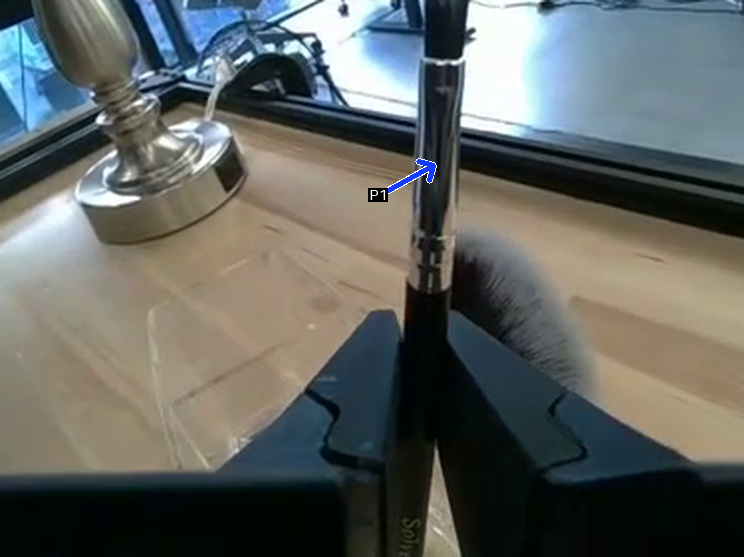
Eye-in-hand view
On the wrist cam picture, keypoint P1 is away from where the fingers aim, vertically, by 34 mm up.
